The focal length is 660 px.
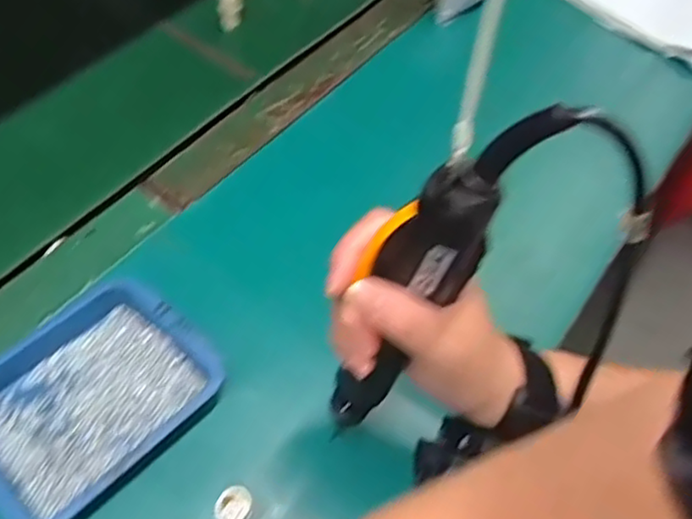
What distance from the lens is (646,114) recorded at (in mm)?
785

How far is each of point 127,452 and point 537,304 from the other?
35.1 centimetres

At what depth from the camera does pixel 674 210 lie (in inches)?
57.21

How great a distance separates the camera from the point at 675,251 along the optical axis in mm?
1494

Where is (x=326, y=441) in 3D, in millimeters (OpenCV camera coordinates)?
(-14, 127, 458)

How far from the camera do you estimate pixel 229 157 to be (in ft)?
1.989

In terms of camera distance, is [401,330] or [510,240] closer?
[401,330]

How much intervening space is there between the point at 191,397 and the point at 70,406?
0.080 m

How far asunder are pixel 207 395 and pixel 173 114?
0.299 metres

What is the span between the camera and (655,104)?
2.529 ft

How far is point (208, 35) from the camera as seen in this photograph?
27.30 inches

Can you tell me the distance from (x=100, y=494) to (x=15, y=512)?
5.1 cm

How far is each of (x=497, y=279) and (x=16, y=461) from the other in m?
0.388

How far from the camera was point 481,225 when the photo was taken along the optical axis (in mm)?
264

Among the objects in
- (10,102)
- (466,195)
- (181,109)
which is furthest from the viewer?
(10,102)

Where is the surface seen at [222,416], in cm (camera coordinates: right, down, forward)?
(-8.5, 10.8, 45.1)

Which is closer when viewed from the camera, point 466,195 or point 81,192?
point 466,195

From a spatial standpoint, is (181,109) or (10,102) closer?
(181,109)

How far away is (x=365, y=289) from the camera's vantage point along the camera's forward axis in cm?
29.2

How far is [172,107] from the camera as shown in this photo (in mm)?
619

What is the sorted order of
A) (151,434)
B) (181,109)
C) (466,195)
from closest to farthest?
1. (466,195)
2. (151,434)
3. (181,109)

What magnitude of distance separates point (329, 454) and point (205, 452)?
8.4 cm

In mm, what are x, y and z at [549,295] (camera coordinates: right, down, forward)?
(173, 30, 565)
